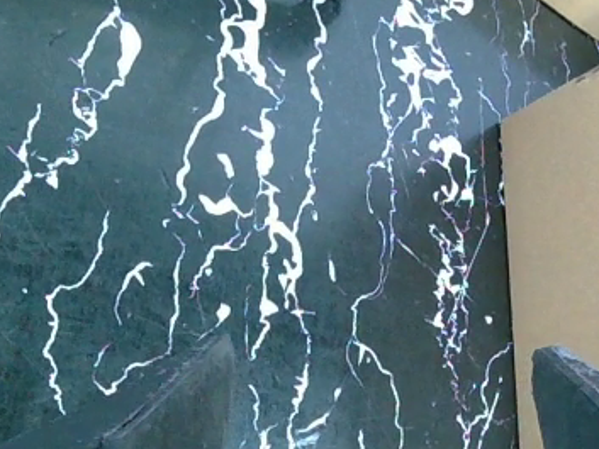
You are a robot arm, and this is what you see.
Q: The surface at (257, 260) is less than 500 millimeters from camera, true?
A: yes
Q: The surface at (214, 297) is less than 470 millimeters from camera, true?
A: yes
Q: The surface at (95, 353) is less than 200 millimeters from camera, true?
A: no
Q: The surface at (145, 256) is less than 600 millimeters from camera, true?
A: yes
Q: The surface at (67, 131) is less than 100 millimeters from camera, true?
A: no
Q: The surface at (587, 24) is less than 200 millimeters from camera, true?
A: no
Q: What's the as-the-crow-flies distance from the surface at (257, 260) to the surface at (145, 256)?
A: approximately 49 millimeters
